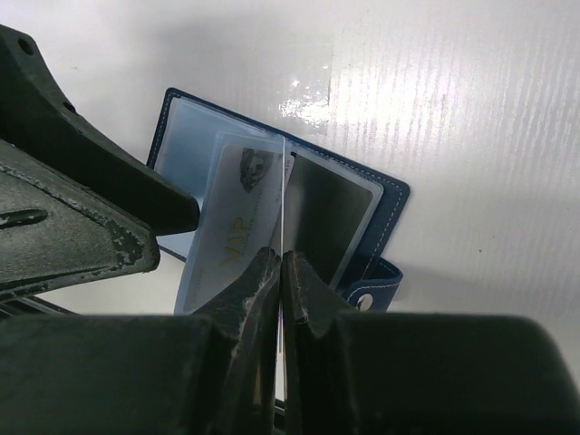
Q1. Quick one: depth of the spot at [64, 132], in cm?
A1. 14.8

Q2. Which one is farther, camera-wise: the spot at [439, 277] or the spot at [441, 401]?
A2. spot at [439, 277]

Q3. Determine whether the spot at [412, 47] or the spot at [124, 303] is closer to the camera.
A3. spot at [412, 47]

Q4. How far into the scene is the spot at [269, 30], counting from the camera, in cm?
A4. 20.6

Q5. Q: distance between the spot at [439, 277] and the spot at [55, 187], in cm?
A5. 17.3

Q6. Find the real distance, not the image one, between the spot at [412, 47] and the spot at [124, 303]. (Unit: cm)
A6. 26.7

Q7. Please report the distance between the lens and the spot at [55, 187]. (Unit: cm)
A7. 10.8

